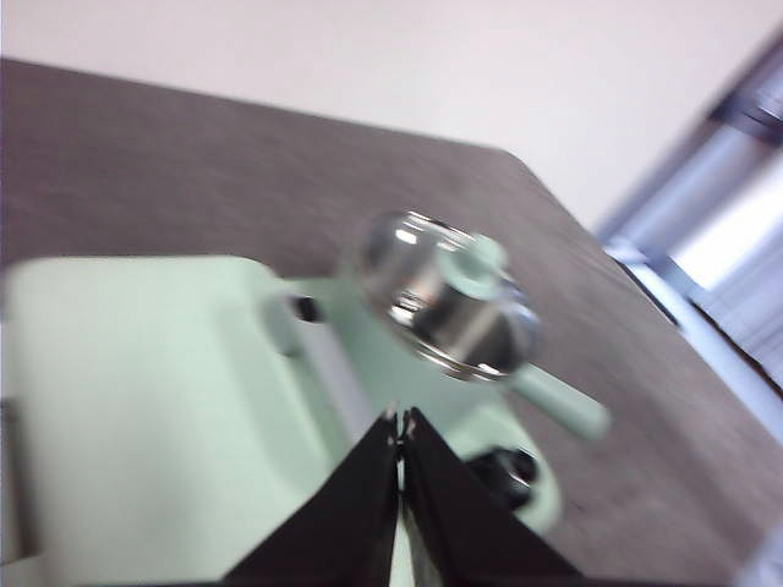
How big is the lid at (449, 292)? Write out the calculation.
Physical size ~ 14.9 cm
Endpoints: (367, 235), (533, 350)
Size in the image = sqrt((533 - 367)**2 + (350 - 235)**2) = 202 px
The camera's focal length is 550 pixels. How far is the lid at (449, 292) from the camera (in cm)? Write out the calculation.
Depth = focal length * physical size / size in the image = 550 * 14.9 / 202 = 40.6 cm
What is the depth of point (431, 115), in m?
0.950
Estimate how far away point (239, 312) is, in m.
0.368
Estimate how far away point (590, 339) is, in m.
0.760
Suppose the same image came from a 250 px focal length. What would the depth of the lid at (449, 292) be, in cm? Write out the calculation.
Depth = focal length * physical size / size in the image = 250 * 14.9 / 202 = 18.4 cm
